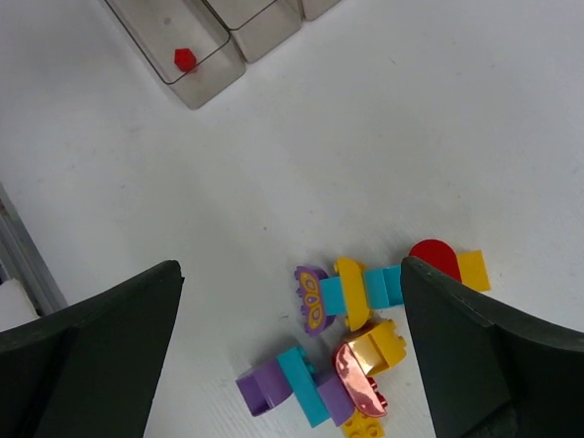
Picture-wise, is the lego at (472,267) up or down from the tiny red brick at (184,55)? down
In the photo, does the lego at (472,267) sit to the right or to the left of the fingertips? right
As seen from the wrist camera, should the tiny red brick at (184,55) be pushed left or right so that it lines up with the gripper? right
